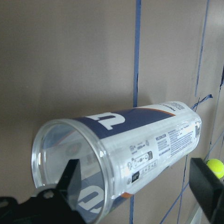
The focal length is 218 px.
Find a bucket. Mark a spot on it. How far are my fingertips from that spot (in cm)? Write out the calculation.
Where the fingertips would meet: at (135, 164), depth ≈ 15.9 cm
Bucket: at (153, 144), depth ≈ 17.9 cm
Ahead = object depth - fingertip depth = 17.9 - 15.9 = 2.0 cm
Right of the fingertips ≈ 1.6 cm
Down from the fingertips ≈ -1.1 cm
Straight-line distance = √(ahead² + right² + down²) = √(2.0² + 1.6² + (-1.1)²) = 2.8 cm
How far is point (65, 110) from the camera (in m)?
0.188
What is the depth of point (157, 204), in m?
0.440
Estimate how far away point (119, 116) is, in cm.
17.8
